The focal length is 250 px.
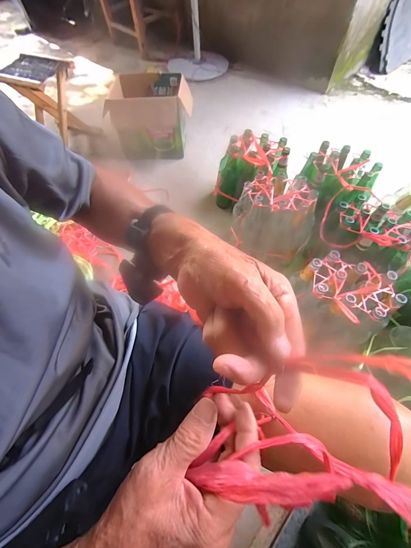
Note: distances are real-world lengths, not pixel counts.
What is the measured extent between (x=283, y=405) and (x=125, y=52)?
280.0 cm

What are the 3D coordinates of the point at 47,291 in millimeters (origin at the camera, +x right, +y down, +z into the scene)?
(-149, 17, 240)

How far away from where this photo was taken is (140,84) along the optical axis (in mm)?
1216

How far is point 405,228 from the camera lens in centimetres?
71.7

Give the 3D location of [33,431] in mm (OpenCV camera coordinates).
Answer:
(-177, 162, 262)

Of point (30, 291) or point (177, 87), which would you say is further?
point (177, 87)

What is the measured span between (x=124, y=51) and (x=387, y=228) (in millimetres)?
2511

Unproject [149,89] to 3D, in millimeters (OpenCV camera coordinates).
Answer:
(-269, -883, 1214)

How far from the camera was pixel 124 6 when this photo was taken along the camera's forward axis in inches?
69.11

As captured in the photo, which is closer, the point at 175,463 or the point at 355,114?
the point at 175,463

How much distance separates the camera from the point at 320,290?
0.618 meters

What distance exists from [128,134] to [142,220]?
116.3 centimetres

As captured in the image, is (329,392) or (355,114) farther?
(355,114)

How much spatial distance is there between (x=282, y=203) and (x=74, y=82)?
6.000ft

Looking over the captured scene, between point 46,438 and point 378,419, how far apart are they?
13.14 inches

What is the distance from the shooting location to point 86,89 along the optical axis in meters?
1.695

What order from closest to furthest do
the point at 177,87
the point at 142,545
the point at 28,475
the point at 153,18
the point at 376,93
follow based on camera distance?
the point at 142,545
the point at 28,475
the point at 177,87
the point at 376,93
the point at 153,18

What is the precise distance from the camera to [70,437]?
27.0cm

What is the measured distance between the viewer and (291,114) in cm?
154.9

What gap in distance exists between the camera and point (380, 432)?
0.791 feet

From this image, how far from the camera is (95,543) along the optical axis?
166 mm

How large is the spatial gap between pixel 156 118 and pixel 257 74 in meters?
1.039

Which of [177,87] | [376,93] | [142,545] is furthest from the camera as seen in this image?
[376,93]
